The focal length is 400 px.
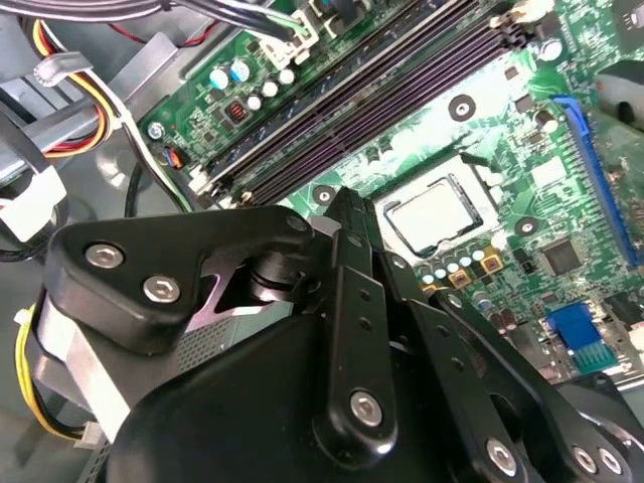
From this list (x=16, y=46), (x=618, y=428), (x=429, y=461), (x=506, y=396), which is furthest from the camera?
(x=618, y=428)

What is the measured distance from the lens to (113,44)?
0.18 metres

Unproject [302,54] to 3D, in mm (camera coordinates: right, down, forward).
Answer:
(-7, -68, 147)

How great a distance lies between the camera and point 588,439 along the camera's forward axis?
8.4 cm

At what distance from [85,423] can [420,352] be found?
19.7 cm

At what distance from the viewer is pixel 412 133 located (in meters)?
0.18

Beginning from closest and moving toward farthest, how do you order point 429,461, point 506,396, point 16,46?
1. point 429,461
2. point 506,396
3. point 16,46

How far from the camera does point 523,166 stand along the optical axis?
18.9 cm

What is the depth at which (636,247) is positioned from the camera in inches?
7.40

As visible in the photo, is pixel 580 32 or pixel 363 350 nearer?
pixel 363 350

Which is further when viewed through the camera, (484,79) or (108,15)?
(484,79)

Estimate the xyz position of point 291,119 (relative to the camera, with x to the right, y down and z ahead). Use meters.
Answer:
(-0.012, -0.046, 0.154)

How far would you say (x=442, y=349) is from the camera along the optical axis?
0.09 meters

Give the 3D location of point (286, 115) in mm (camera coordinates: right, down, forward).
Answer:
(-14, -50, 161)

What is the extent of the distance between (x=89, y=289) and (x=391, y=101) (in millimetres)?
144

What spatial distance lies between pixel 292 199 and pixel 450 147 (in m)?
0.08

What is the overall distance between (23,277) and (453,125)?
24.0 cm

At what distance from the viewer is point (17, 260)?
160 mm

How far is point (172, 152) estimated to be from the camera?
0.589 ft

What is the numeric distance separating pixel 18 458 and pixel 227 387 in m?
0.19

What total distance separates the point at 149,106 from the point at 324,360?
0.544 ft

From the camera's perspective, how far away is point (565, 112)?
17.1 cm
